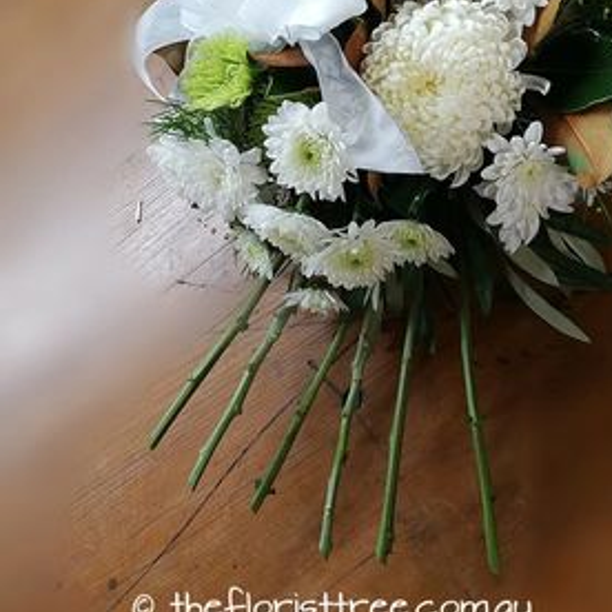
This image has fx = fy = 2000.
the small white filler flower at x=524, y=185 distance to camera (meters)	1.25
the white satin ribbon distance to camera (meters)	1.27
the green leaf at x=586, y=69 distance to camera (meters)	1.29
